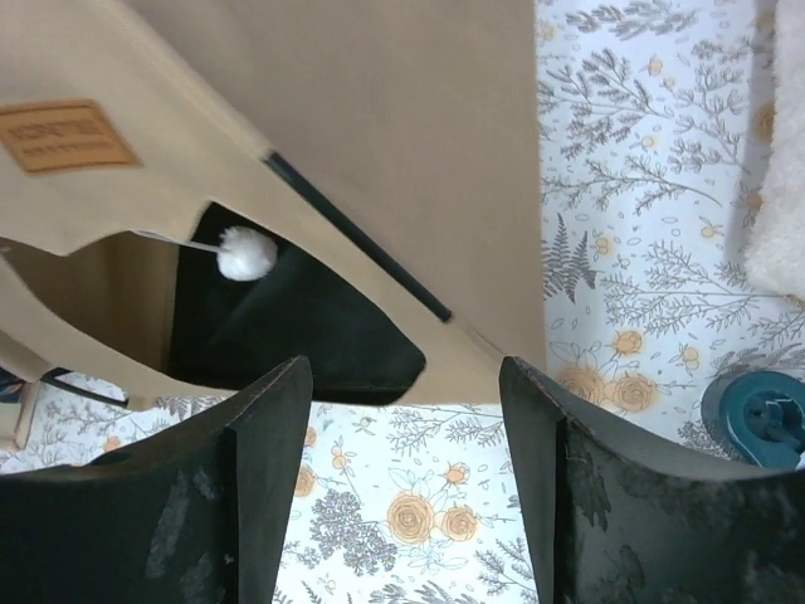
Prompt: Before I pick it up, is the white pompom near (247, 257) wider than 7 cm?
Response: Nope

